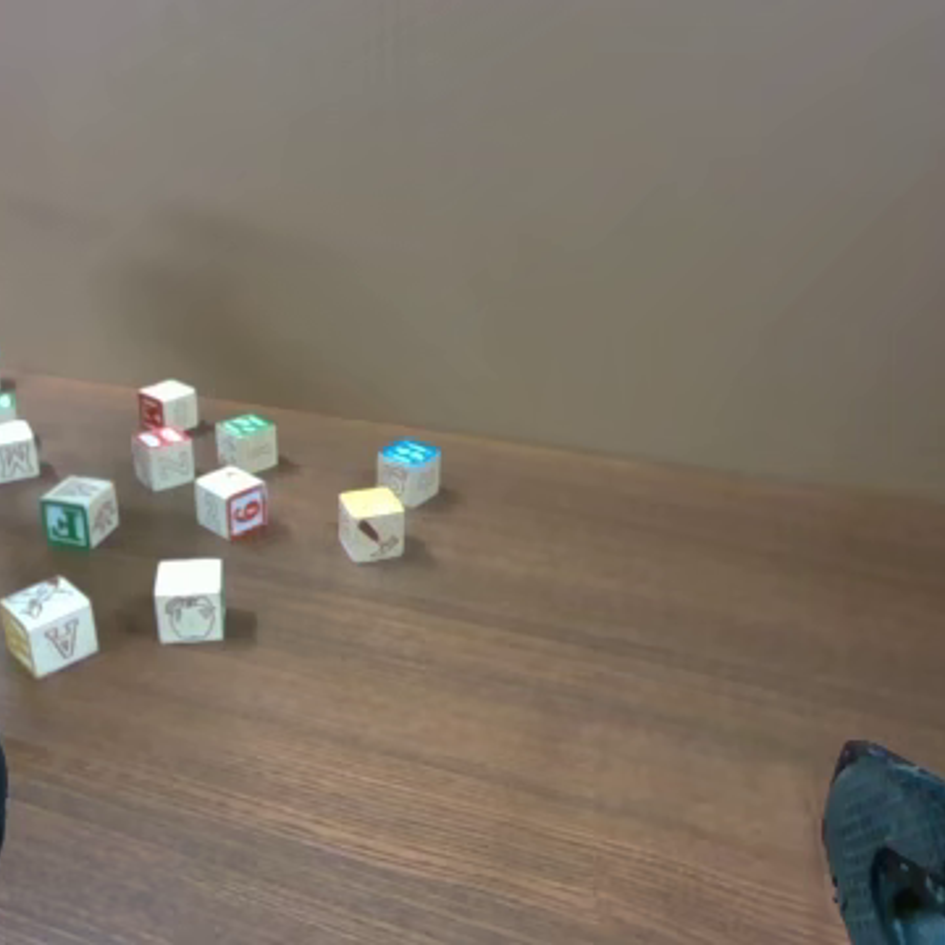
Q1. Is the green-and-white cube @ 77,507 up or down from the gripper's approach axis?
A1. down

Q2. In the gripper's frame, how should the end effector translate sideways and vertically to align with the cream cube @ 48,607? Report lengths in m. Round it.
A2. left 0.17 meters, then down 0.14 meters

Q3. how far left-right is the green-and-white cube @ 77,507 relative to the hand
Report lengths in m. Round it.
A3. left 0.19 meters

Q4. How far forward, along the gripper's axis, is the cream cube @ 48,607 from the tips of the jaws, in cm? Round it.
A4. 25 centimeters

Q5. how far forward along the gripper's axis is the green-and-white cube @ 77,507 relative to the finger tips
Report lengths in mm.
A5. 349 millimeters

